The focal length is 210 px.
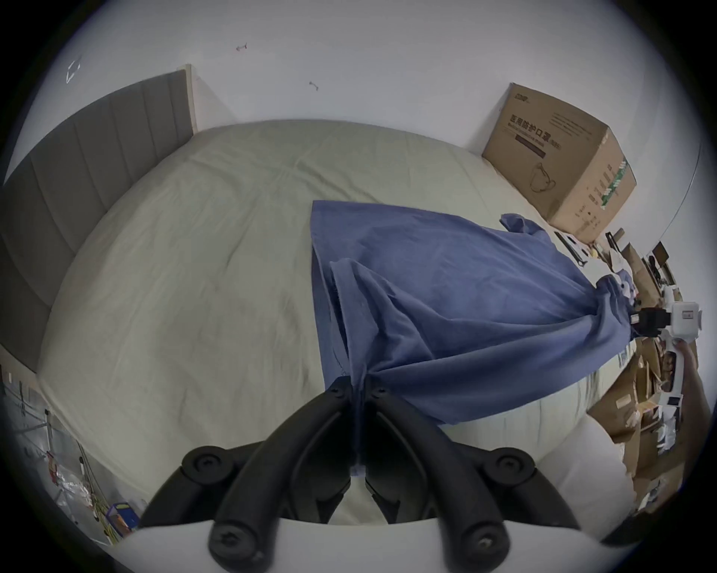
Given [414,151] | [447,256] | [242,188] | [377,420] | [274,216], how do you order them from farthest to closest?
[414,151] → [242,188] → [274,216] → [447,256] → [377,420]

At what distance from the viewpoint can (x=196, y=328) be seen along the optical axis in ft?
0.621

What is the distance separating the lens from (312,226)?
0.966ft

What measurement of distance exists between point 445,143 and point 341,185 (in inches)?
32.23

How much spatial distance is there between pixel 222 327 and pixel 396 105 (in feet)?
3.497

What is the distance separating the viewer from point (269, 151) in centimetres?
46.6

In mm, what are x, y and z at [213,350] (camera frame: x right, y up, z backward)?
(-152, -66, -181)

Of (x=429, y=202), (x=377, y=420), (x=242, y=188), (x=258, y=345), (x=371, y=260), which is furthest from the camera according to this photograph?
(x=429, y=202)

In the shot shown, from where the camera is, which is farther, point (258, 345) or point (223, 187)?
point (223, 187)

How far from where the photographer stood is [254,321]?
209 mm

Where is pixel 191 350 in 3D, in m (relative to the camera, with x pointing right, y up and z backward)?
(-0.180, -0.068, -0.174)

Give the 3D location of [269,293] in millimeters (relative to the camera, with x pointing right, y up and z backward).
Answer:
(-103, -7, -231)

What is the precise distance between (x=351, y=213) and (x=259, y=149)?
0.427 metres

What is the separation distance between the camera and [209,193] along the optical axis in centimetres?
33.0

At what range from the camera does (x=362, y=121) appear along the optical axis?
78.4 centimetres

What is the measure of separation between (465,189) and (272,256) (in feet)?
1.718

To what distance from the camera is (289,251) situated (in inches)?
10.64

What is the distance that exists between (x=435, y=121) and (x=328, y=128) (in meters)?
0.547

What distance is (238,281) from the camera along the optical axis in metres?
0.233

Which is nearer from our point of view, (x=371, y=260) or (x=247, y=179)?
(x=371, y=260)

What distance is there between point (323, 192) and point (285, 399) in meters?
0.338

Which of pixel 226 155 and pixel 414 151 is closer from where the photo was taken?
pixel 226 155

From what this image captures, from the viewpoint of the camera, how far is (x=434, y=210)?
38.9cm
